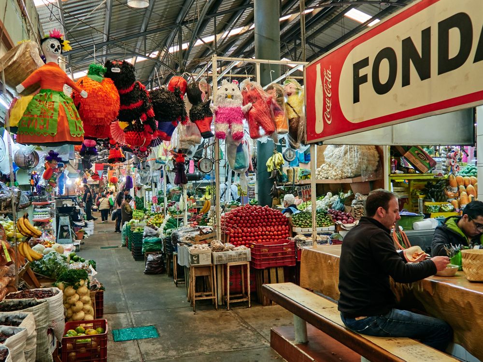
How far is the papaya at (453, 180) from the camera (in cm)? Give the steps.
Edges: (452, 174), (453, 187)
Real size ≈ 19.8 cm
Size in pixels = sqrt((453 - 452)^2 + (187 - 174)^2) = 13 px
Focal length ≈ 420 px
Distance = focal length * real size / size in pixels = 420 * 19.8 / 13 = 639.7 cm
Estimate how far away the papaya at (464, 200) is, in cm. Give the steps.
Edges: (463, 191), (463, 206)
Real size ≈ 22.0 cm
Size in pixels = 206 - 191 = 15 px
Distance = focal length * real size / size in pixels = 420 * 22.0 / 15 = 616.0 cm
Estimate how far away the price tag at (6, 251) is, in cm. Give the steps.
Edges: (3, 240), (8, 262)
Real size ≈ 19.3 cm
Size in pixels = sqrt((8 - 3)^2 + (262 - 240)^2) = 23 px
Distance = focal length * real size / size in pixels = 420 * 19.3 / 23 = 352.4 cm
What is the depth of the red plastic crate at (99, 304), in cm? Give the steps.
Edges: (99, 290), (99, 318)
Real size ≈ 38.8 cm
Size in pixels = 318 - 290 = 28 px
Distance = focal length * real size / size in pixels = 420 * 38.8 / 28 = 582.0 cm
